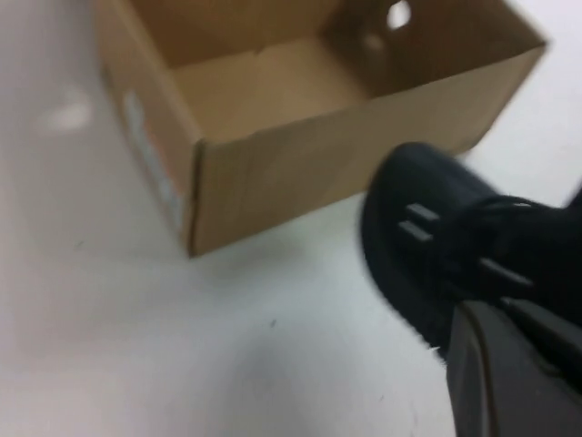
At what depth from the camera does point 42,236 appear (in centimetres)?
42.6

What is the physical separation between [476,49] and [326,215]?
8.52 inches

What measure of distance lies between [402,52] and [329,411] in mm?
398

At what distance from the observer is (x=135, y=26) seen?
388mm

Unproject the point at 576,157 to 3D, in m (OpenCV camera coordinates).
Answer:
(0.296, -0.075, 0.571)

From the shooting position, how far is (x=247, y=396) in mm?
384

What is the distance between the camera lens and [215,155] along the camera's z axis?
0.34 metres

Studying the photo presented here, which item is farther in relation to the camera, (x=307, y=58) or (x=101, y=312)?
(x=307, y=58)

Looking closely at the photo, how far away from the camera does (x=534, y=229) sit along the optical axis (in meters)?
0.25

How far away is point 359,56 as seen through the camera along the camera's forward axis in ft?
1.98

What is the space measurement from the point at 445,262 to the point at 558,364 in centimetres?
19.4

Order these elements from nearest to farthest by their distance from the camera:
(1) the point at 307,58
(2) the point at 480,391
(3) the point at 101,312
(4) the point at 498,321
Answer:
(2) the point at 480,391 < (4) the point at 498,321 < (3) the point at 101,312 < (1) the point at 307,58

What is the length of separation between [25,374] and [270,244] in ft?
0.66

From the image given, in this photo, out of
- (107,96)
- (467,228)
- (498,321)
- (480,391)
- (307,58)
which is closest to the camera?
(480,391)

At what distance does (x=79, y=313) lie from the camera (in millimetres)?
398

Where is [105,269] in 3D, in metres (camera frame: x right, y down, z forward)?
(-0.137, 0.029, 0.419)

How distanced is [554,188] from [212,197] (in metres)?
0.35

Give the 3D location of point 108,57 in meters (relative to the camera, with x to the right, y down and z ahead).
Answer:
(-0.147, -0.142, 0.458)

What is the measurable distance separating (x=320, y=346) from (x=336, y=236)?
10.1 cm

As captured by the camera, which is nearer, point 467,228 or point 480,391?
point 480,391

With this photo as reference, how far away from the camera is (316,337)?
0.42m

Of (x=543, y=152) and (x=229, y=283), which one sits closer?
(x=229, y=283)

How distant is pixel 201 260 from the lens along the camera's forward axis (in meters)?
0.44
